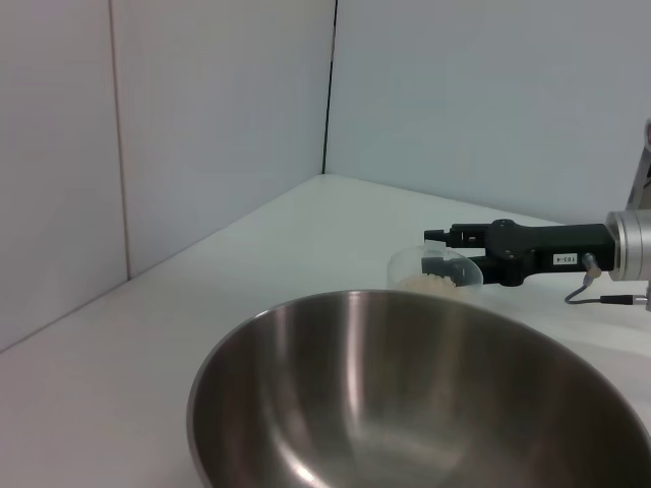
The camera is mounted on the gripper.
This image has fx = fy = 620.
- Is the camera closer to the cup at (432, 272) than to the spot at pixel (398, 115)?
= Yes.
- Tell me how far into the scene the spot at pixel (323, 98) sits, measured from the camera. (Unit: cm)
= 84.5
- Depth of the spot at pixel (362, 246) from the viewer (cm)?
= 68.2
